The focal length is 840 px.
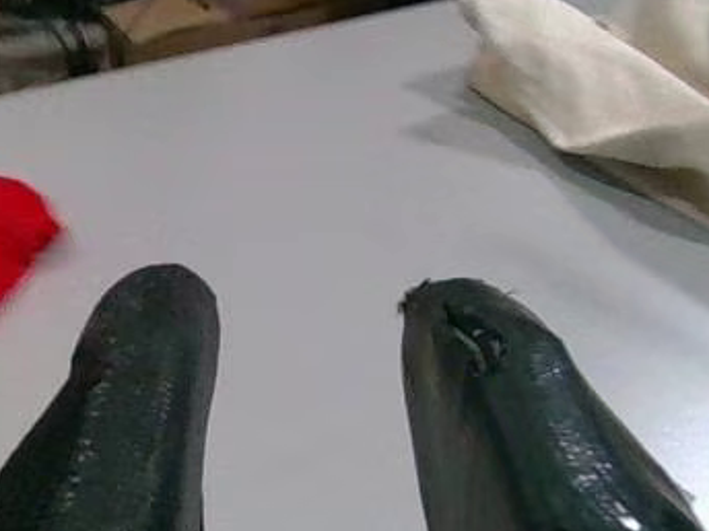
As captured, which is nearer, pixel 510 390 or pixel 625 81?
pixel 510 390

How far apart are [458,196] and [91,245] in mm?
199

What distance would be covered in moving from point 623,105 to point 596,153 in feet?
0.109

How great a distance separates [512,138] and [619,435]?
47.2 centimetres

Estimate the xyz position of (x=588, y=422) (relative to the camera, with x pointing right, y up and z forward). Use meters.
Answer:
(0.018, -0.013, 0.071)

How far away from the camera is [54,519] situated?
5.8 centimetres

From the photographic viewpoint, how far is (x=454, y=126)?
54.8cm

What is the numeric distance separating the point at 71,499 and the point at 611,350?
315mm

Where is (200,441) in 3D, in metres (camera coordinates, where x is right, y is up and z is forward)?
(-0.014, -0.016, 0.074)

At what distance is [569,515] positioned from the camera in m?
0.063

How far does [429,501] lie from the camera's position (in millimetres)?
91

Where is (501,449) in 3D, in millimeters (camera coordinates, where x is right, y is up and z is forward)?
(11, -15, 70)

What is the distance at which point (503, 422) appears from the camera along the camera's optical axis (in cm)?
7.1

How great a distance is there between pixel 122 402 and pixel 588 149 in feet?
1.412

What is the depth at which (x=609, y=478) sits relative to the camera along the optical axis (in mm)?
66

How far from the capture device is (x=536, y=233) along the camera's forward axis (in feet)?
1.411

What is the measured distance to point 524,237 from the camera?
428 millimetres

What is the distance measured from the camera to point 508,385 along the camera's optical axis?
7.5 cm
